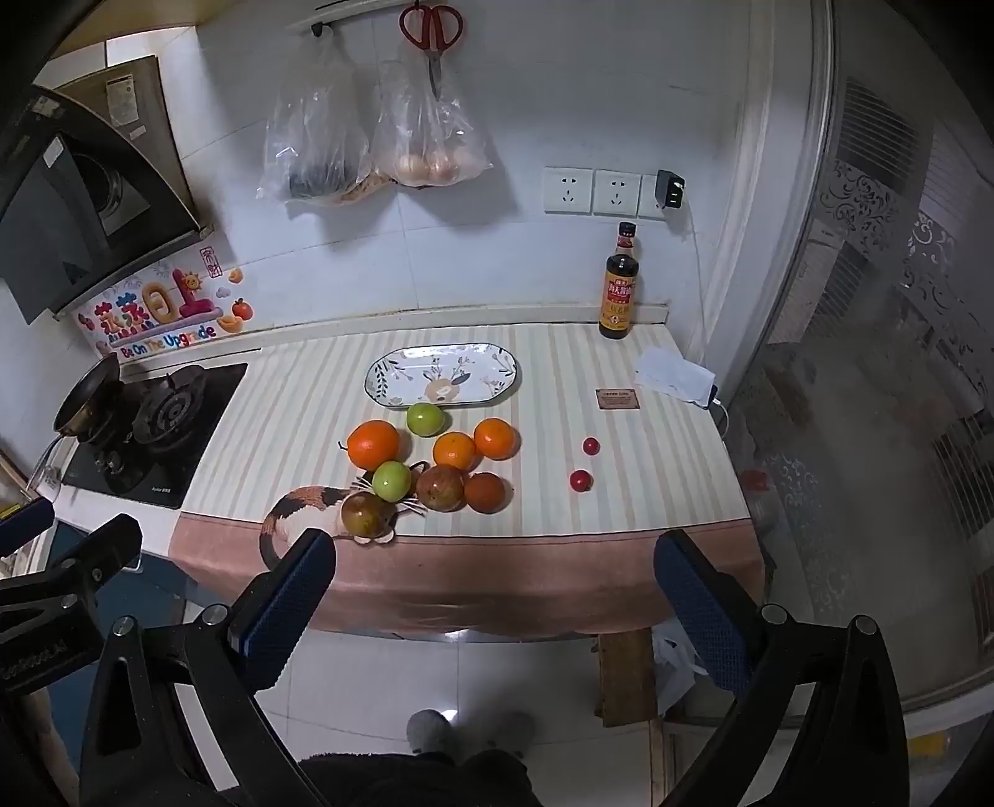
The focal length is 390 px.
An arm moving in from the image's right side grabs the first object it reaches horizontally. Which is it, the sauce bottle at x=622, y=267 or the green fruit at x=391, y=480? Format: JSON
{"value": "the sauce bottle"}
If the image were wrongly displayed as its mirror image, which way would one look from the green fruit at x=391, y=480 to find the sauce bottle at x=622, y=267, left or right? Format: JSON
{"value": "left"}
